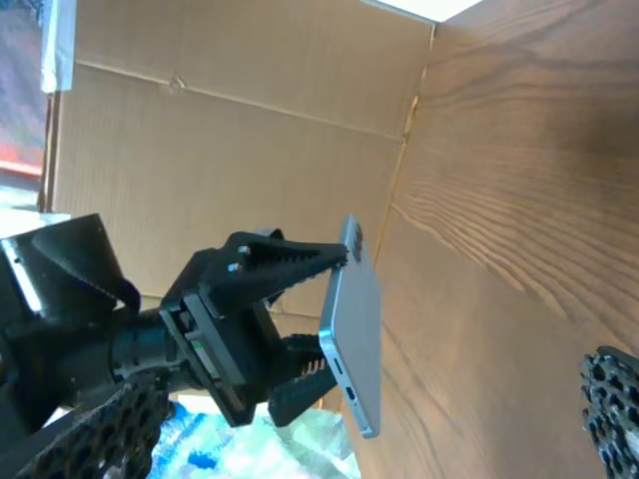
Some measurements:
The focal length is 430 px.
Compute the depth of the phone at (x=358, y=331) in camera coordinates. (Unit: inches) Answer in a sentence. -> I'd estimate 9in.
How far off is the surface at (x=629, y=425) from whoever took this picture, in inches? Tell me briefly. -> Somewhere near 3in.
What's the spatial distance between the phone at (x=358, y=331) and the brown cardboard wall at (x=228, y=147), in inches? Tell me briefly. -> About 24in.
Who's closer to the camera, the surface at (x=87, y=453) or the surface at (x=244, y=155)? Answer in a sentence. -> The closer one is the surface at (x=87, y=453).
Calculate the distance from the surface at (x=244, y=155) to the surface at (x=245, y=270). (Unit: inches) Tell me briefly. -> Close to 22in.
Depth estimate for the surface at (x=241, y=76), please. (Unit: inches) Tell me briefly. -> Approximately 30in.
